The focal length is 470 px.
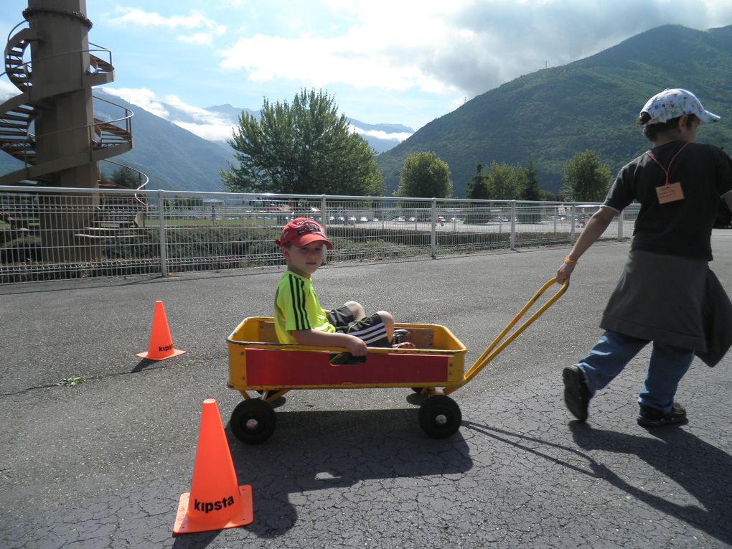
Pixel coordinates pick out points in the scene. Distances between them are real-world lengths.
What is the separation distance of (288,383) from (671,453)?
2.32 m

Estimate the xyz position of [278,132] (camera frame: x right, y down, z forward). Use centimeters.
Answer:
(-817, -1320, 4341)

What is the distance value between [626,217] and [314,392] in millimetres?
19830

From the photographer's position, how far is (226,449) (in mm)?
2266

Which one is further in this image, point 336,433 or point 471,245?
point 471,245

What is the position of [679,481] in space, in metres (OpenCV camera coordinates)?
(1.67, 1.11, 2.50)

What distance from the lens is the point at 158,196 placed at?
940cm

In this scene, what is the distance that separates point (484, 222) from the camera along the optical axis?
1457cm

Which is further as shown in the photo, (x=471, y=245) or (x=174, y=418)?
(x=471, y=245)

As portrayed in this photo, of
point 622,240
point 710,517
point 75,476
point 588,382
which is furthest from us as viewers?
point 622,240

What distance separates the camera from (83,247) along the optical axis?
8.80m

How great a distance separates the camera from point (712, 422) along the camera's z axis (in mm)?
3174

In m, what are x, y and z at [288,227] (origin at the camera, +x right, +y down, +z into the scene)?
(-0.50, -0.30, 3.04)

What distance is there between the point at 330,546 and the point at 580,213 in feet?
59.2

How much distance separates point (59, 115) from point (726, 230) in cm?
3198

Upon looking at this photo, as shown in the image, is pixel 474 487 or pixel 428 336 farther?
pixel 428 336

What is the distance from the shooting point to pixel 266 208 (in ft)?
34.4

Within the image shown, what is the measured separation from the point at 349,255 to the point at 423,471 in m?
9.36

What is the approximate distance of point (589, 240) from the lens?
3133 millimetres

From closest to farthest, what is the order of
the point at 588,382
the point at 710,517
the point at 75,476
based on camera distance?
the point at 710,517, the point at 75,476, the point at 588,382

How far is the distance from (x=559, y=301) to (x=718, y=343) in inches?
172

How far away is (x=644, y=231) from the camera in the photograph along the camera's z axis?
2994 mm

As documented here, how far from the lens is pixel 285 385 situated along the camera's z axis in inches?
111
